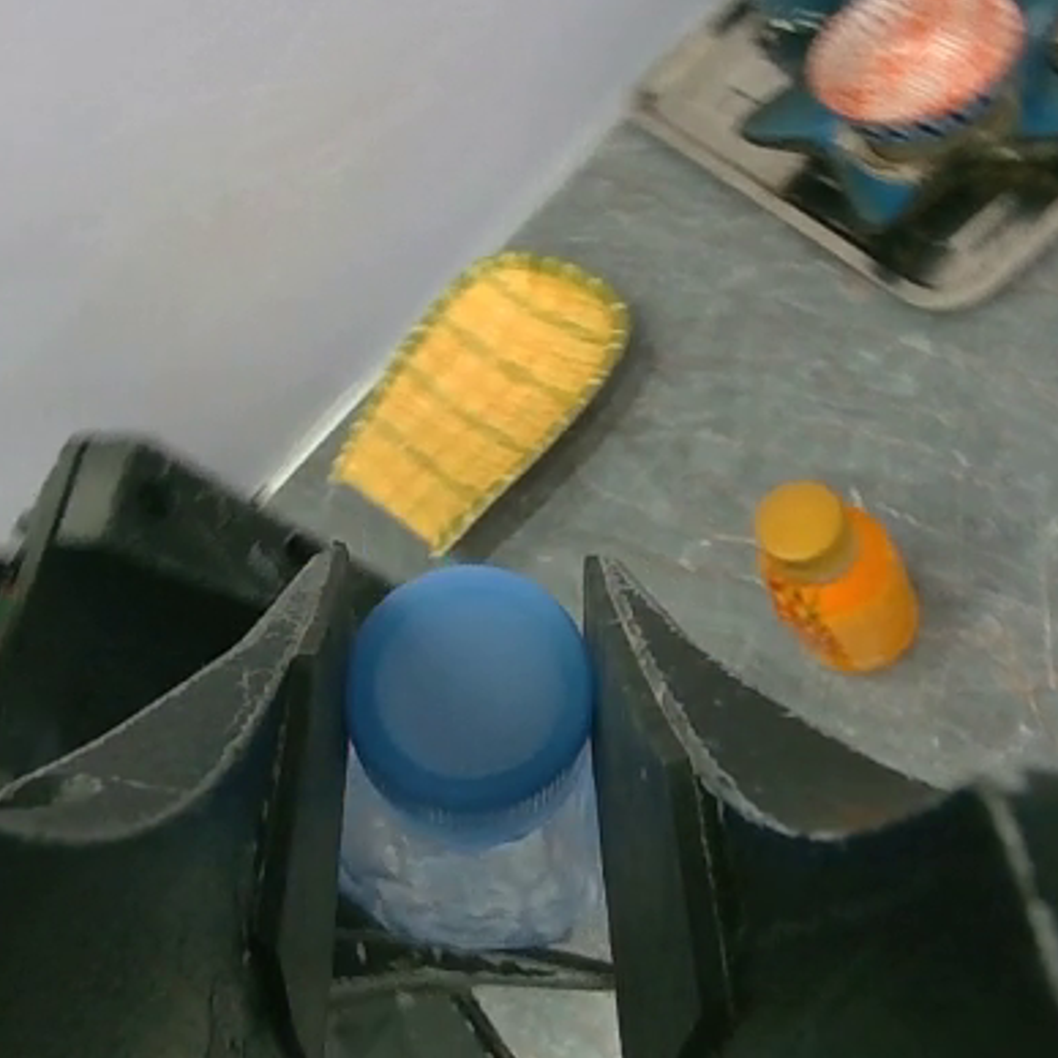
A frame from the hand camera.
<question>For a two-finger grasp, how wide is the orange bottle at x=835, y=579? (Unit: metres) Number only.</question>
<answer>0.058</answer>
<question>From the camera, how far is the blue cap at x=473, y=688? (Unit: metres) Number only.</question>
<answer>0.134</answer>
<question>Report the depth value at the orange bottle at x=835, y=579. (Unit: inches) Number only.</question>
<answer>18.3</answer>
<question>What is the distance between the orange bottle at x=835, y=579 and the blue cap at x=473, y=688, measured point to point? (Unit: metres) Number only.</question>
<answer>0.366</answer>
